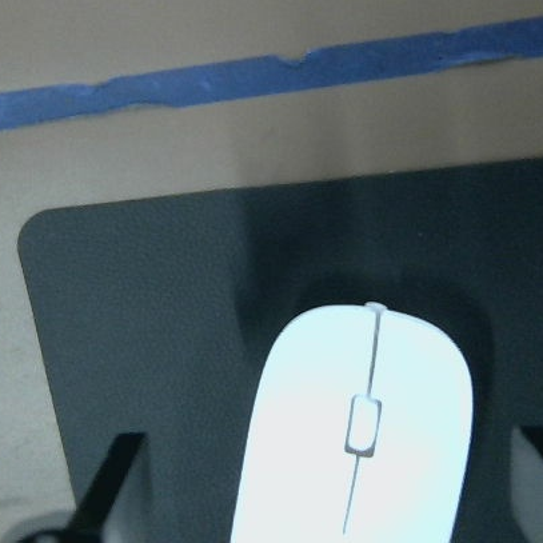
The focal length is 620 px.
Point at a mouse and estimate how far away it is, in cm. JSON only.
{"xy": [360, 435], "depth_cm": 15.8}
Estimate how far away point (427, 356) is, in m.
0.158
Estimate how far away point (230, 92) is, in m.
0.164
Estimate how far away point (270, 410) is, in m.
0.161
